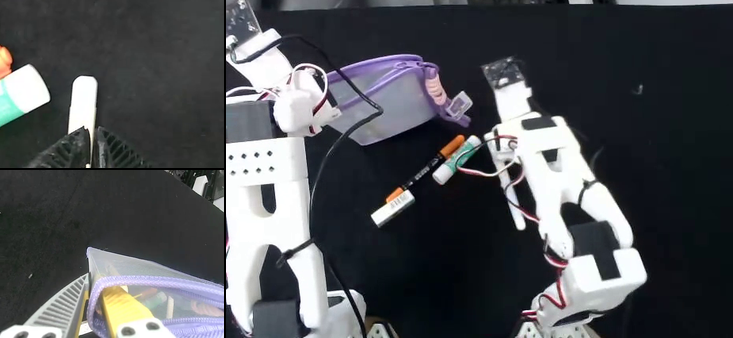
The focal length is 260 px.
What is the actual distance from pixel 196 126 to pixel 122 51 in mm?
57

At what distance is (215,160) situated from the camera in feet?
0.469

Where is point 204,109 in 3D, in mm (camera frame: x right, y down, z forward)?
(50, 14, 141)

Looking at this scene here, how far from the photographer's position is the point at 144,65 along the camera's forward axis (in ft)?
0.461

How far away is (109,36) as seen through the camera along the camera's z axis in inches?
5.50

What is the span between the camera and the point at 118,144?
11.7 centimetres

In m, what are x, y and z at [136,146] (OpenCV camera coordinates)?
(0.013, 0.034, 0.142)

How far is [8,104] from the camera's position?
12.7 centimetres

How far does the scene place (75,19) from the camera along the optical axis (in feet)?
0.458

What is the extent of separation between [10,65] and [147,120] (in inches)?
3.05

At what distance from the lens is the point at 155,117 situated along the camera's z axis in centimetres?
14.2

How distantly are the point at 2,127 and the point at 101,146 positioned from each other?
60mm

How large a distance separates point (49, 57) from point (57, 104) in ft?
0.082

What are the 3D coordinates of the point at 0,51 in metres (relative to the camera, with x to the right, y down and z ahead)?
(-0.055, -0.016, 0.133)

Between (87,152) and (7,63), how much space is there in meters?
0.061

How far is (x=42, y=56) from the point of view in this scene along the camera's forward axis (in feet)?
0.460

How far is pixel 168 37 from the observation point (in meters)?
0.140

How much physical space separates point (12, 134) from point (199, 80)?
104mm
